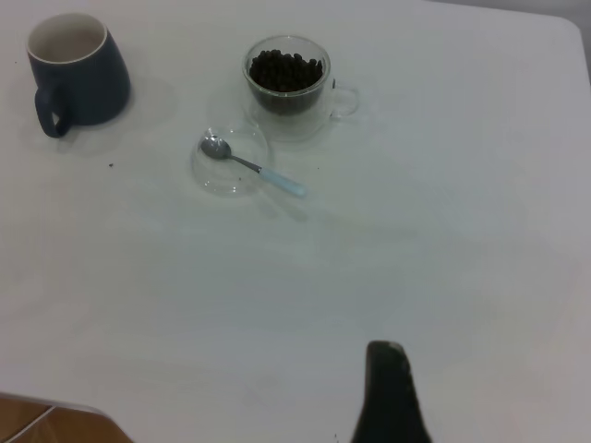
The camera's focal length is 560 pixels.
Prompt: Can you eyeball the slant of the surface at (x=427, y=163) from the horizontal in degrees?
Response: around 0 degrees

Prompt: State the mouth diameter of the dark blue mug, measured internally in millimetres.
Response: around 71 mm

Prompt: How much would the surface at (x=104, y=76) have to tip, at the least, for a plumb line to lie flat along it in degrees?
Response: around 0 degrees

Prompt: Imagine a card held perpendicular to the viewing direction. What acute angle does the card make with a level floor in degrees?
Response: around 32 degrees

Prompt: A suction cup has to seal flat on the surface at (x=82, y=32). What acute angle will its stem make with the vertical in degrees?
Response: around 62 degrees

